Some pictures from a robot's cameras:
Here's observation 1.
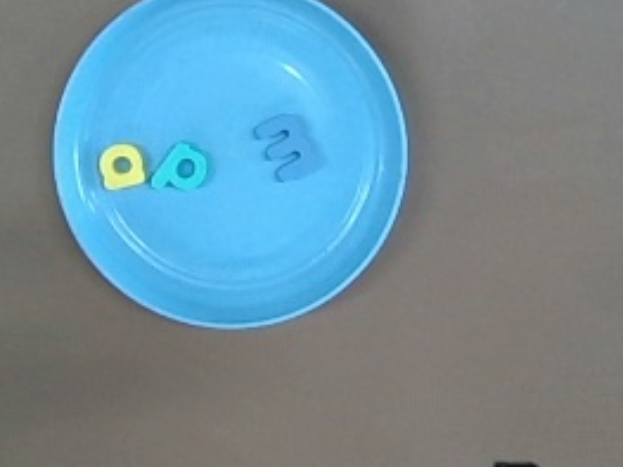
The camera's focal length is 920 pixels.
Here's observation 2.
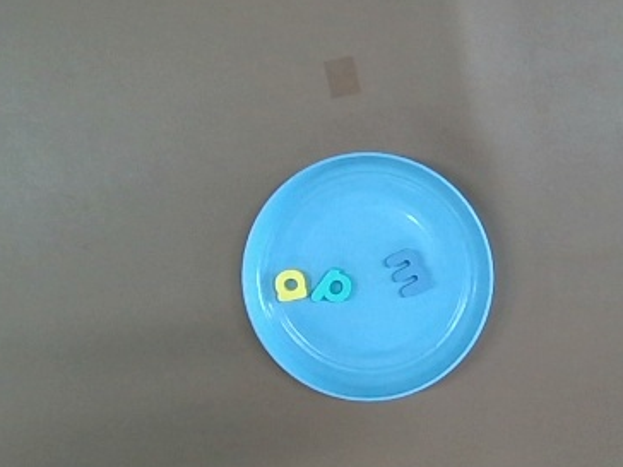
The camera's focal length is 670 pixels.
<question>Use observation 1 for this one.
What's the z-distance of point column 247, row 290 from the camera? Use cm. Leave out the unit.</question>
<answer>54.3</answer>
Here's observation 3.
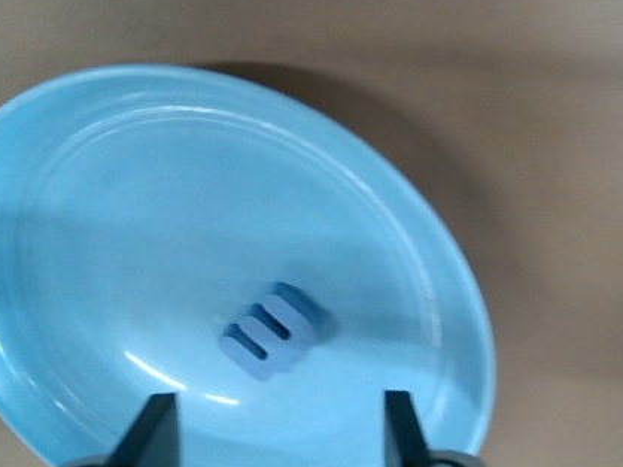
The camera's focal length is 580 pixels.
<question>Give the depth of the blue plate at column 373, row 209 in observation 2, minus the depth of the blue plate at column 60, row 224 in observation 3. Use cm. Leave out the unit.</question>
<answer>32.6</answer>
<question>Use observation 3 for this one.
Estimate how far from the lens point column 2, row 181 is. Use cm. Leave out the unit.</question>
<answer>19.2</answer>
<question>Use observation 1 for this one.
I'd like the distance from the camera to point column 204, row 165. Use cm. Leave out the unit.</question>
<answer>52.6</answer>
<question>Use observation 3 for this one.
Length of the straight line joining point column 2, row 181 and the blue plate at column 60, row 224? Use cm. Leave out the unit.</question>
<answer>2.6</answer>
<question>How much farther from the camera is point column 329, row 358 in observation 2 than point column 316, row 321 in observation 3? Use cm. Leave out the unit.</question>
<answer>34.2</answer>
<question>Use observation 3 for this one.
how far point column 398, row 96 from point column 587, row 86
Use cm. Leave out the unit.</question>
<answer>5.1</answer>
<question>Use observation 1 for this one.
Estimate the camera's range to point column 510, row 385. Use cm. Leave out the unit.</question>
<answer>57.1</answer>
